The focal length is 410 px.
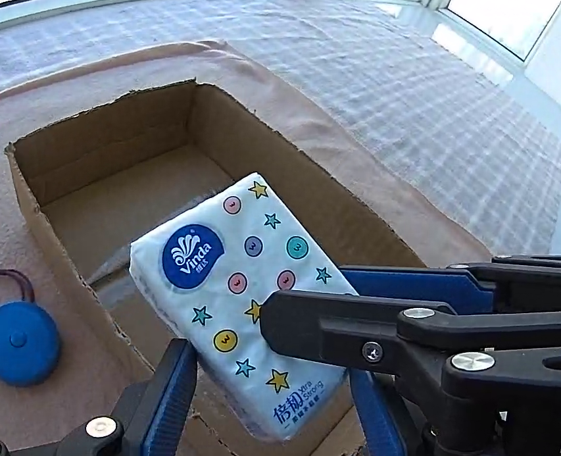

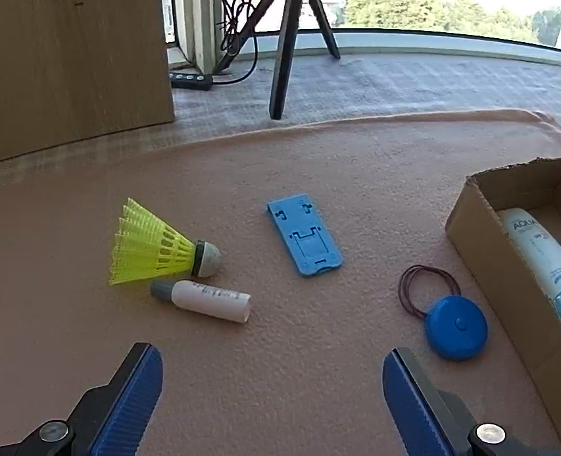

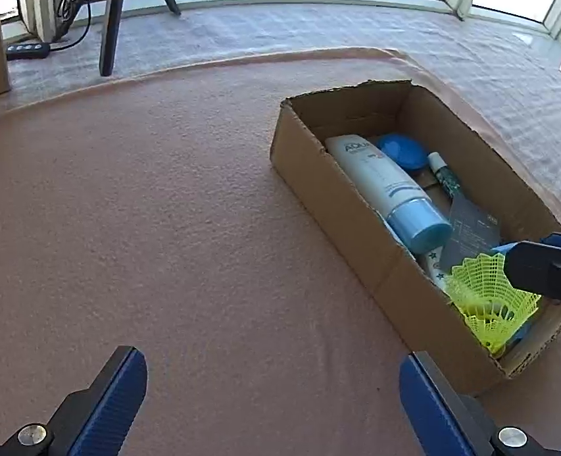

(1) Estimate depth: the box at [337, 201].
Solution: Relative to the camera, the box at [337, 201] sits at a depth of 0.278 metres.
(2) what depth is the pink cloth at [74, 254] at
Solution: The estimated depth of the pink cloth at [74, 254] from the camera is 0.261 metres.
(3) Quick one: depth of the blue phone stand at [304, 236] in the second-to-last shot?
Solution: From the lens, the blue phone stand at [304, 236] in the second-to-last shot is about 0.326 metres away.
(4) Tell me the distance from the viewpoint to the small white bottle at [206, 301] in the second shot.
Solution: The z-distance from the camera to the small white bottle at [206, 301] in the second shot is 0.270 metres.
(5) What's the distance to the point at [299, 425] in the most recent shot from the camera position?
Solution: Seen from the camera, the point at [299, 425] in the most recent shot lies at a depth of 0.222 metres.
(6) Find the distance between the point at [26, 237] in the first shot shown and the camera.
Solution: The point at [26, 237] in the first shot shown appears at a camera distance of 0.242 metres.
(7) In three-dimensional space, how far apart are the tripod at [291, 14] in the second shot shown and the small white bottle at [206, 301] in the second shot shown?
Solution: distance from the tripod at [291, 14] in the second shot shown to the small white bottle at [206, 301] in the second shot shown is roughly 0.326 metres
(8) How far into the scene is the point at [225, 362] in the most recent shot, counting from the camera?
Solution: The distance between the camera and the point at [225, 362] in the most recent shot comes out to 0.239 metres.
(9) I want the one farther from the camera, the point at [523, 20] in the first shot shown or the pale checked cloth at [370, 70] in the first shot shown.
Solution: Of the point at [523, 20] in the first shot shown and the pale checked cloth at [370, 70] in the first shot shown, the camera is farther from the point at [523, 20] in the first shot shown.
